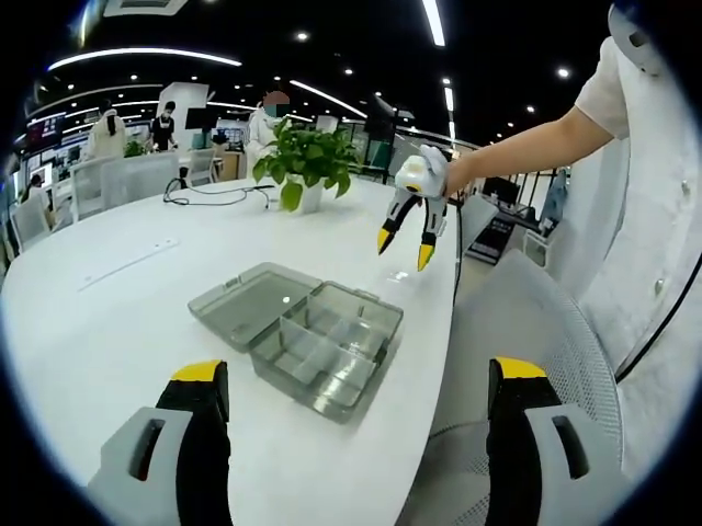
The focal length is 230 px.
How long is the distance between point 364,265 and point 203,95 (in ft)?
18.649

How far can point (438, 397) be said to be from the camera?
0.220 metres

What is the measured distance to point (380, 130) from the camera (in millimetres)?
1823

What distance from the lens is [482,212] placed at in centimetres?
113.9

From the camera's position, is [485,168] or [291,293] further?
[485,168]

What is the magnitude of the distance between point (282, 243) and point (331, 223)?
225 millimetres

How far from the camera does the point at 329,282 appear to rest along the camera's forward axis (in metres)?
0.316

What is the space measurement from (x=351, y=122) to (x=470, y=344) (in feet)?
19.207

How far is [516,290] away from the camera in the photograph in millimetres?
272

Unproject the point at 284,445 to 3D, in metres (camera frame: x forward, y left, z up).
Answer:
(0.147, 0.062, -0.160)

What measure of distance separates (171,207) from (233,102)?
519.3cm

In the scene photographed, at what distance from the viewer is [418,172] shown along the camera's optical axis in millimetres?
315

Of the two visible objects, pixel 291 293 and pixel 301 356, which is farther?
pixel 291 293

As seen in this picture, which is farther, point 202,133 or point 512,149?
point 202,133

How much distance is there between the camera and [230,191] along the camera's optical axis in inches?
34.28

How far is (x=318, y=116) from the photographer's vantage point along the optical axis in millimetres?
4967

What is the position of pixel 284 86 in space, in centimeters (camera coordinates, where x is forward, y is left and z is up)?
(391.7, 161.4, 397.0)
